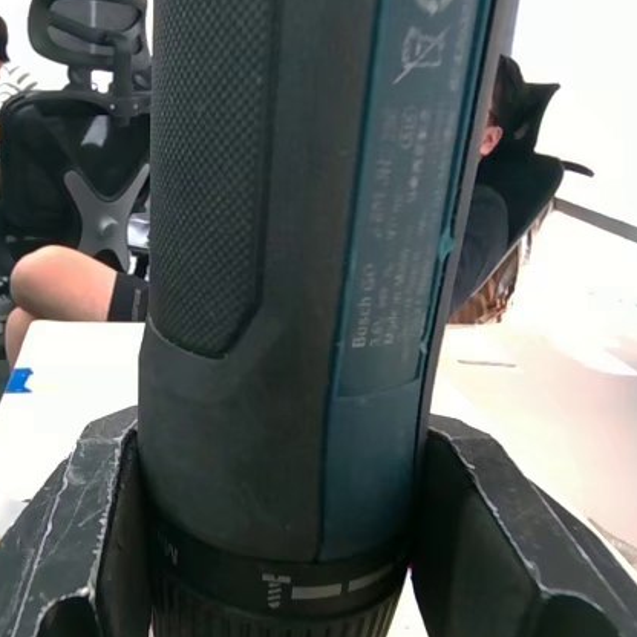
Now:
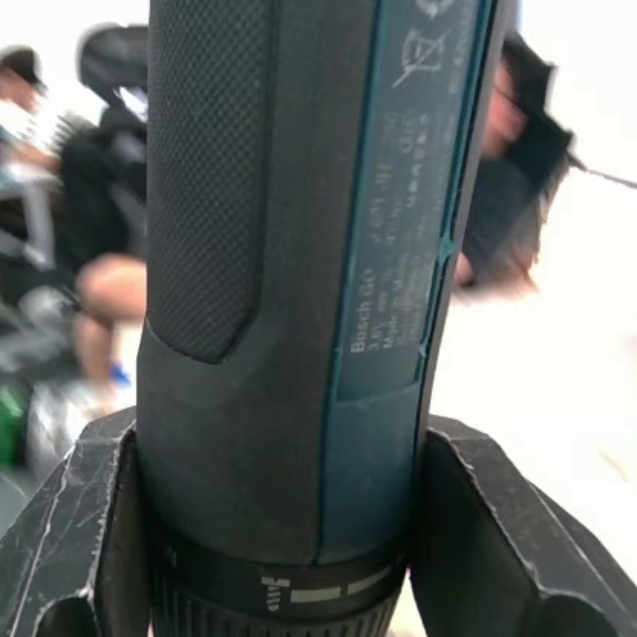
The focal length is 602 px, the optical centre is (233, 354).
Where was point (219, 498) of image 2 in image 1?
on the gripper
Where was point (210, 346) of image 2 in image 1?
moved
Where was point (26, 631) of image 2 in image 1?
on the gripper
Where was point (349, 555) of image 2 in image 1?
on the gripper
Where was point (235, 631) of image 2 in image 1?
on the gripper
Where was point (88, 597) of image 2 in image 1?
on the gripper
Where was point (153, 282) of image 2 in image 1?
on the gripper
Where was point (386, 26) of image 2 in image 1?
on the gripper
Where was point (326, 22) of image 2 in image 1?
on the gripper
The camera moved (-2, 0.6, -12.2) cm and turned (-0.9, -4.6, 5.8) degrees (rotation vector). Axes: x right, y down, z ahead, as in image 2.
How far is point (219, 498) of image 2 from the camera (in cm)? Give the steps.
Same point in image 1: it moves with the camera, so can't triangulate
Depth ≈ 6.8 cm
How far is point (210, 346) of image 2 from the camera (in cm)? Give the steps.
Same point in image 1: it moved, so can't triangulate
Depth ≈ 6.3 cm
